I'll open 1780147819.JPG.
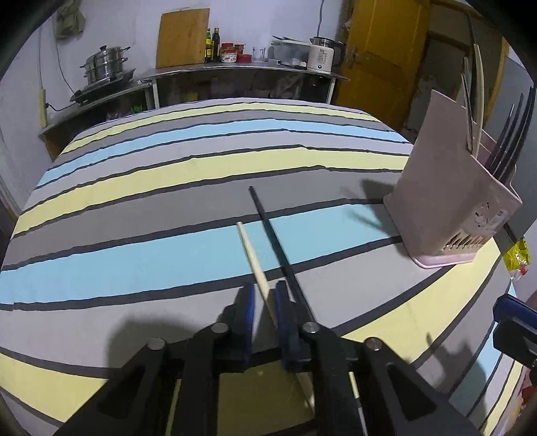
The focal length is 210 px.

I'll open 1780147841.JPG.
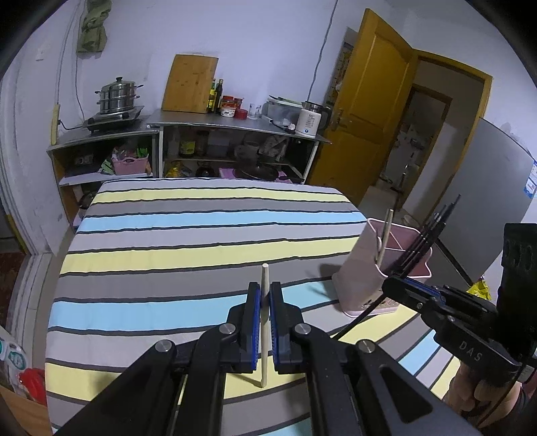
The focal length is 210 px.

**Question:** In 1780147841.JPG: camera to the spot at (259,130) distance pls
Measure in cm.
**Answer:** 108.5 cm

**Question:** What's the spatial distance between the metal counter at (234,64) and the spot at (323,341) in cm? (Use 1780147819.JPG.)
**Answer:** 121.7 cm

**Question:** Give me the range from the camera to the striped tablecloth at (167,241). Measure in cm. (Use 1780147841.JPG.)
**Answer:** 34.4 cm

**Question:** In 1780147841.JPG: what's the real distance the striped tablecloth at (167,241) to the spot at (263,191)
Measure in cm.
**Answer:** 30.5 cm

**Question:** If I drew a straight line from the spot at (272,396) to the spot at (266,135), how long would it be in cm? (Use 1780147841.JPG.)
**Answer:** 160.6 cm

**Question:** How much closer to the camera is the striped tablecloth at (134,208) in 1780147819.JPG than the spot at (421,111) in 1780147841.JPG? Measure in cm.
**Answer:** 205.0 cm

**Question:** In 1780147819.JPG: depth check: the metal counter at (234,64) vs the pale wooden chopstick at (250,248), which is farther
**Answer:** the metal counter

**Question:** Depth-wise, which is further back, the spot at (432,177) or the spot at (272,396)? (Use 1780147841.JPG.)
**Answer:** the spot at (432,177)

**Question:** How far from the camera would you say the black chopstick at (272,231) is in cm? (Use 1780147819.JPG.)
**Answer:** 15.8 cm

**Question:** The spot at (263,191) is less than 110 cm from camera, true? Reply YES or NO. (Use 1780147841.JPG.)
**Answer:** YES

